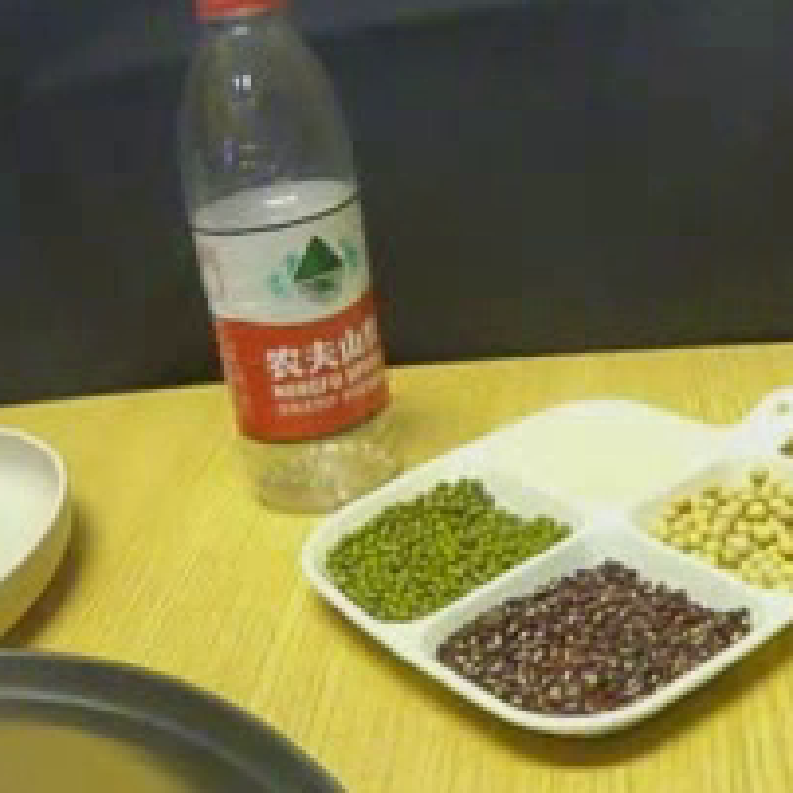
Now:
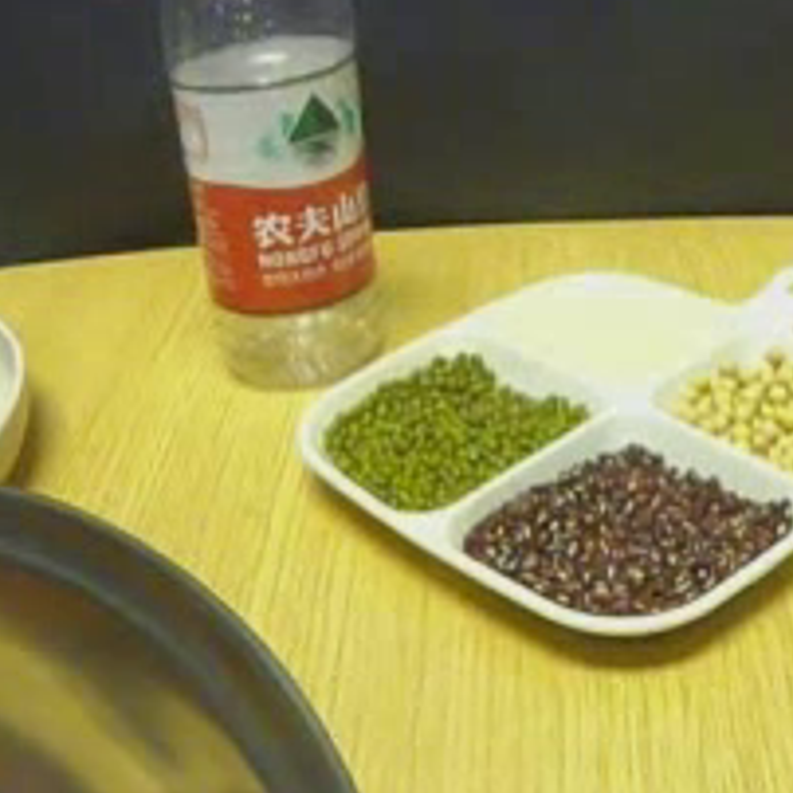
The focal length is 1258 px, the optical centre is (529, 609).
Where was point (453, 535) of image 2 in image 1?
[428, 644]
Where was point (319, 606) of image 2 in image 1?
[311, 710]
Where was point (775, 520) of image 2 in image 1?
[731, 627]
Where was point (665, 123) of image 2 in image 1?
[673, 250]
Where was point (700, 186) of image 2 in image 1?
[711, 309]
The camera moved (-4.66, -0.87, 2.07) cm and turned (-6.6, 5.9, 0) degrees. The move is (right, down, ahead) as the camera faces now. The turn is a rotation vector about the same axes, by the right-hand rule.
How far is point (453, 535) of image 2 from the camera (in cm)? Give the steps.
Same point in image 1: (428, 644)
Lens distortion: too large to triangulate
Depth by eye ≈ 34.2 cm
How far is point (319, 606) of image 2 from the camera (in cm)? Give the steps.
Same point in image 1: (311, 710)
Lens distortion: too large to triangulate
Depth by eye ≈ 34.8 cm
